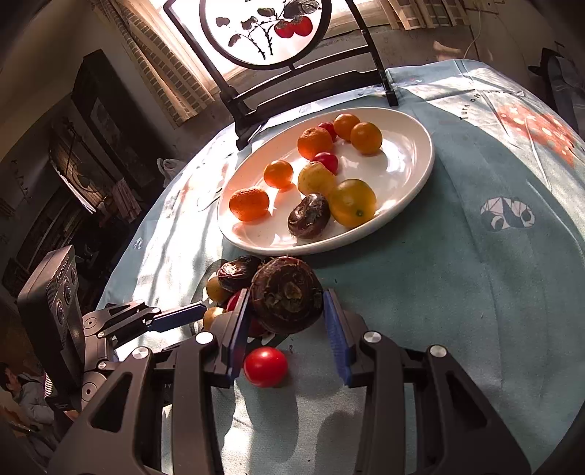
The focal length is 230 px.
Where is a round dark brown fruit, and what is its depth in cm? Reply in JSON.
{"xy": [287, 296], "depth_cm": 11.1}
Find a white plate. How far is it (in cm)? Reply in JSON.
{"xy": [402, 160], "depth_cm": 20.2}
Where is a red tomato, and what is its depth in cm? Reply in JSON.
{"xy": [265, 366], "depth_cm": 12.6}
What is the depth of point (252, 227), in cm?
24.7
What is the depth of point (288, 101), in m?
0.433
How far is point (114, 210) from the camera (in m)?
2.085
